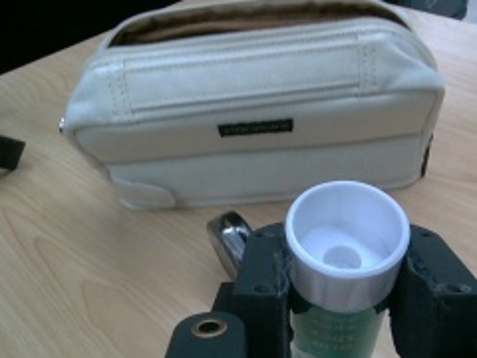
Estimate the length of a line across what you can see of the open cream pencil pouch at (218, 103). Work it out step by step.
Actual span ≈ 19.4 cm
Endpoints: (63, 120), (443, 80)
Span in the image = √((443 − 63)² + (120 − 80)²) = 382 px
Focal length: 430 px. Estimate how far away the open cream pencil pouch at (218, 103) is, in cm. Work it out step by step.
Depth = focal length × actual span / span in the image = 430 × 19.4 / 382 = 21.8 cm
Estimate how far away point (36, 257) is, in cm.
27.3
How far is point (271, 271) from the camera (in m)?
0.083
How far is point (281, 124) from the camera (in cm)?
22.7
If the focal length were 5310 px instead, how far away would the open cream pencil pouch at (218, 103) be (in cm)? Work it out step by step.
Depth = focal length × actual span / span in the image = 5310 × 19.4 / 382 = 269.7 cm
